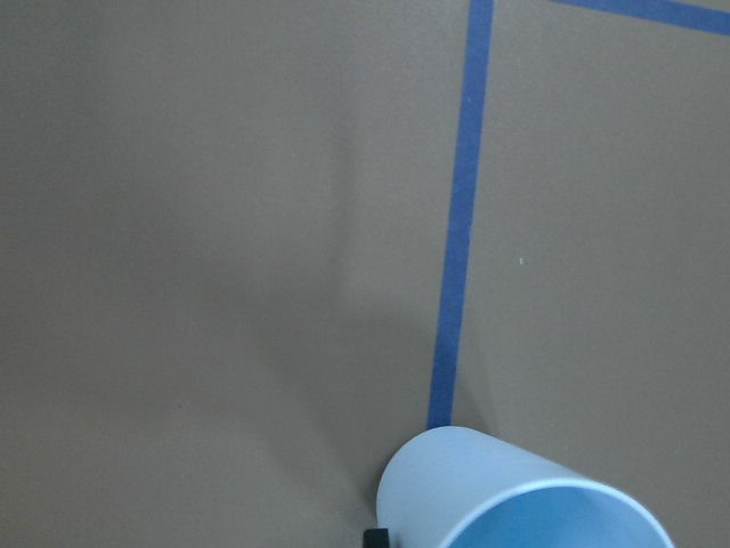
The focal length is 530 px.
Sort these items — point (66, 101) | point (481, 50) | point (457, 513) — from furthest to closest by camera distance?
1. point (481, 50)
2. point (66, 101)
3. point (457, 513)

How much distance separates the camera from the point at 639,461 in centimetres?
24.4

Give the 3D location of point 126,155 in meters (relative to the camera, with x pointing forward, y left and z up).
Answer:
(0.199, 0.090, 0.045)

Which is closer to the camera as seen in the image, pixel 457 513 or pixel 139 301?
pixel 457 513

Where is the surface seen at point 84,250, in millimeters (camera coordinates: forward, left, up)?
(198, 105, 10)

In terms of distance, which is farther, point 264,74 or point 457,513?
point 264,74

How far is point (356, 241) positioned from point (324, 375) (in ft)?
0.184

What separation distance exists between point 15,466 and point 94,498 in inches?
1.21

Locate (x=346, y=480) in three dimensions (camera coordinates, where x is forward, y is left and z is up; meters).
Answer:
(0.219, 0.008, -0.084)

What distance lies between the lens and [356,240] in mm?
216

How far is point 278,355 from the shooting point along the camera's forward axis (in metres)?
0.212

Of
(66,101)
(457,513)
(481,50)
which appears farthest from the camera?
(481,50)

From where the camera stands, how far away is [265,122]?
20.7 centimetres

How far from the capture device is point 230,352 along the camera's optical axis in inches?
8.21

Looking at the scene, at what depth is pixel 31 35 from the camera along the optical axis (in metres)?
0.191

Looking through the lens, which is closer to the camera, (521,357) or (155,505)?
(155,505)

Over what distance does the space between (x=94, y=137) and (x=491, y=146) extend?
0.514 ft

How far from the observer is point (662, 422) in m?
0.245

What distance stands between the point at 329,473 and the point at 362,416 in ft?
0.088

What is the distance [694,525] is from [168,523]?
0.784ft

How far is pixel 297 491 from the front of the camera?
0.707 ft

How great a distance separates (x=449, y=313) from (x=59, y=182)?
16.0 cm

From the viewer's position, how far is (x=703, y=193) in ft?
0.801
